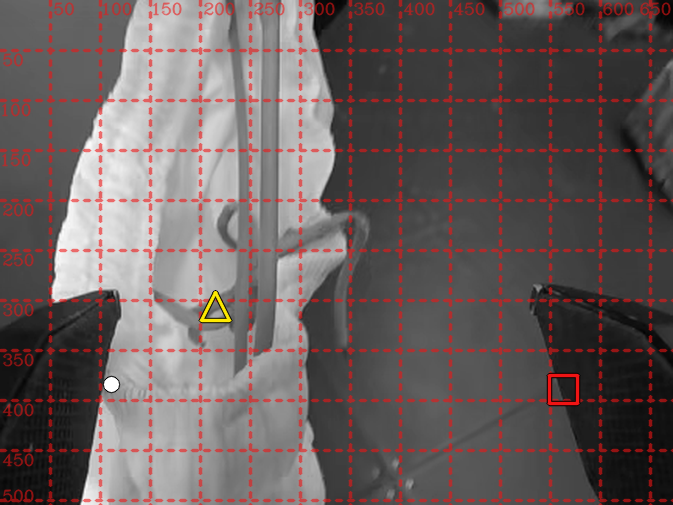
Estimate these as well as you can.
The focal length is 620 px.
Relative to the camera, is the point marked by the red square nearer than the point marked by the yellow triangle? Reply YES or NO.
YES

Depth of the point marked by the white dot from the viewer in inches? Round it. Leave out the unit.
4

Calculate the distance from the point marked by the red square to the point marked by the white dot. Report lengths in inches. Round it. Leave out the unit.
3

